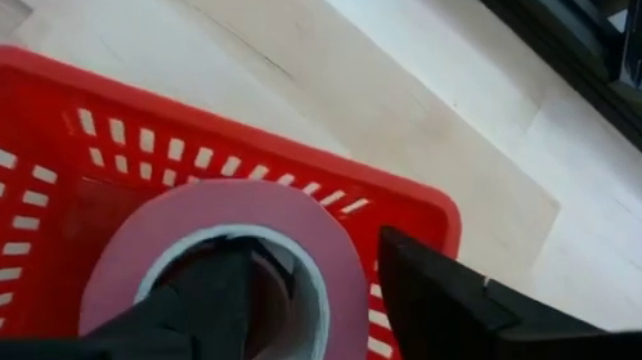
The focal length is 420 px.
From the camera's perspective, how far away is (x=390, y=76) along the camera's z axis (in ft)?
0.570

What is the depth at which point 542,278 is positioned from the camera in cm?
18.8

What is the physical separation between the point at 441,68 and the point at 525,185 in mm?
63

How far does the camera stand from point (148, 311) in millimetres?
62

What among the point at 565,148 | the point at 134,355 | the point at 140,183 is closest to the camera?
the point at 134,355

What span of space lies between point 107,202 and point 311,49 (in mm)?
93

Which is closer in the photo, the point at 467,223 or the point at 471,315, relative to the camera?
the point at 471,315

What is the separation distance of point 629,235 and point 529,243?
0.198ft

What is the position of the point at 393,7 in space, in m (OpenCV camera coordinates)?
(0.030, -0.073, 0.178)

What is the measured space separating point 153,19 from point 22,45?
43mm

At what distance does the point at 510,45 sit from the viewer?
0.649 feet

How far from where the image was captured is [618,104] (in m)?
0.205

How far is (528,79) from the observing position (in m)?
0.199

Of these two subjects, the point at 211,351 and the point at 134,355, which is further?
the point at 211,351

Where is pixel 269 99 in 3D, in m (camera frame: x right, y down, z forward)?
(-0.019, -0.030, 0.154)

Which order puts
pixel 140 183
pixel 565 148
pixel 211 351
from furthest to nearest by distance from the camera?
1. pixel 565 148
2. pixel 140 183
3. pixel 211 351

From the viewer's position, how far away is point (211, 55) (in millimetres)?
148

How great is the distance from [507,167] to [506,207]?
0.018 meters

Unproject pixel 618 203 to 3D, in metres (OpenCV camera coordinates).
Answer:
(0.141, 0.011, 0.210)

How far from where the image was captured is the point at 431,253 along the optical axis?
9.1cm

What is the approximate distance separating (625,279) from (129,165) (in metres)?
0.222

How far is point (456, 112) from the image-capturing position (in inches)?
7.20
